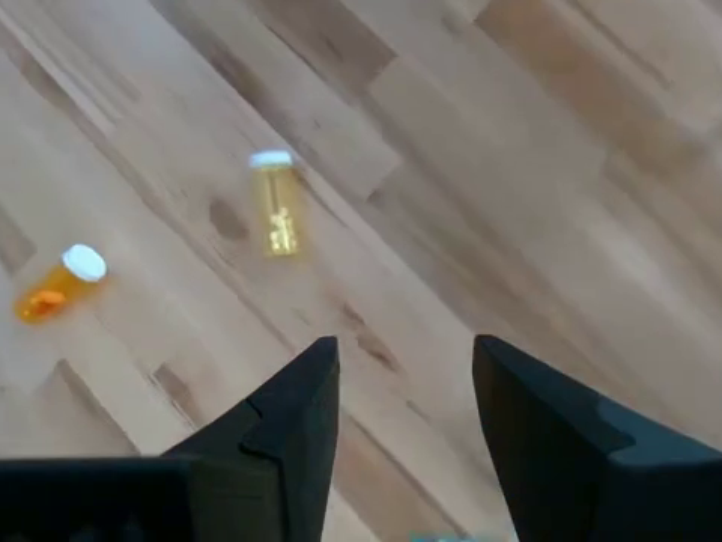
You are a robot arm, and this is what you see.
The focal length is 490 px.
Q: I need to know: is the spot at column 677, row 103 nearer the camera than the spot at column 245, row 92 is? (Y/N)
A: Y
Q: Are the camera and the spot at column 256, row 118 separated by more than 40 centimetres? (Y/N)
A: N
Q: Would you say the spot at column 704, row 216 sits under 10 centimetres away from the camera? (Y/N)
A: N
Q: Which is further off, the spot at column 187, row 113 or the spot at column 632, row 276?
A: the spot at column 187, row 113
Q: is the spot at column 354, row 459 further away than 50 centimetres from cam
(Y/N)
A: N
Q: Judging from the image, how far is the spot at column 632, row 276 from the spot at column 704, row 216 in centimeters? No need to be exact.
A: 5 centimetres
